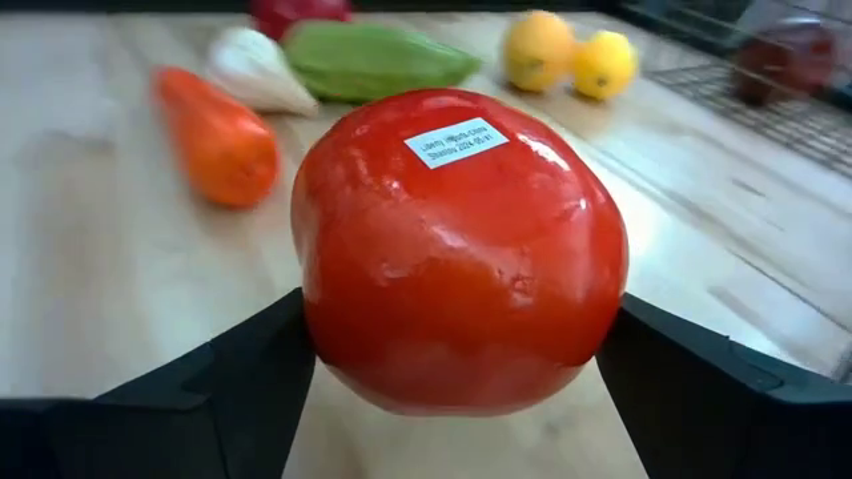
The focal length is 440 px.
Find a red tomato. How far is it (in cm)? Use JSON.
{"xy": [458, 246], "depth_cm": 7.6}
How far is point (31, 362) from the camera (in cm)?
13.5
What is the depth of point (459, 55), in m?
0.29
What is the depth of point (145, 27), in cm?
35.3
